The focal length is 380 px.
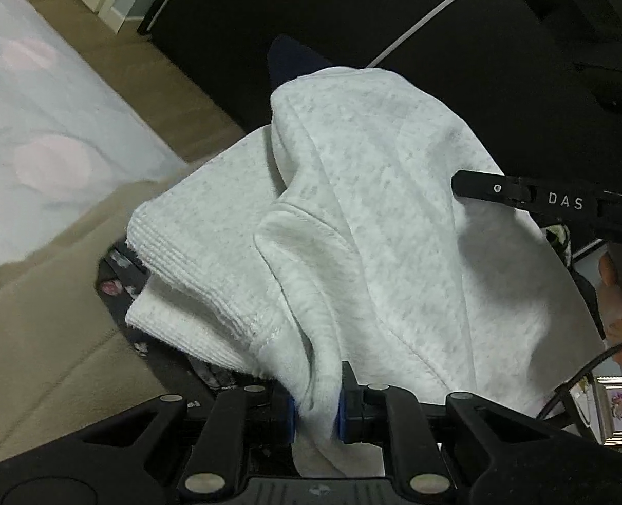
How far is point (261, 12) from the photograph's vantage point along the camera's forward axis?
1.032m

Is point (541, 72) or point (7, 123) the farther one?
point (541, 72)

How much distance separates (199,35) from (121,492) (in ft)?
4.571

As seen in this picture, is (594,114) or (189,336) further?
(594,114)

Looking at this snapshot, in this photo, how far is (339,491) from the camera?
0.057 m

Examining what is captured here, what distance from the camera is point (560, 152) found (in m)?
0.914

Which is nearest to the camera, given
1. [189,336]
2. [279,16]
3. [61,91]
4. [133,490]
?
[133,490]

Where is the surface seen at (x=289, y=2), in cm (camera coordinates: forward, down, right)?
(98.8, -76.4, -6.8)

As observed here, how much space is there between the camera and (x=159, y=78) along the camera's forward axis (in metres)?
1.157

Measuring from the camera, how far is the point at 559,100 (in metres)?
0.846

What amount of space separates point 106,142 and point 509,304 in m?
0.332

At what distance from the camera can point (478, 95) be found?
93.7 cm

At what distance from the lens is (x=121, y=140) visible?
0.305m

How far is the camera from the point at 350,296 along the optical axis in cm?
14.5

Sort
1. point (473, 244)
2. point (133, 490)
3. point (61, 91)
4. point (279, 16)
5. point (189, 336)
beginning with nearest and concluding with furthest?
1. point (133, 490)
2. point (189, 336)
3. point (473, 244)
4. point (61, 91)
5. point (279, 16)

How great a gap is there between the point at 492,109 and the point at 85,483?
1135 mm

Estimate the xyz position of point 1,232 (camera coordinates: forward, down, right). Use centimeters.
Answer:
(18.9, -1.8, -20.1)

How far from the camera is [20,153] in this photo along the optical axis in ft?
0.732

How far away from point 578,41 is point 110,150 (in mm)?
1120

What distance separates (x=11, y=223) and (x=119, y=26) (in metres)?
1.339

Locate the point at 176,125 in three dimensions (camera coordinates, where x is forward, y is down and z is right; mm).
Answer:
(1080, -393, -409)

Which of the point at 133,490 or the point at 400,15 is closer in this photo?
the point at 133,490

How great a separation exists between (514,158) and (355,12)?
0.618 m
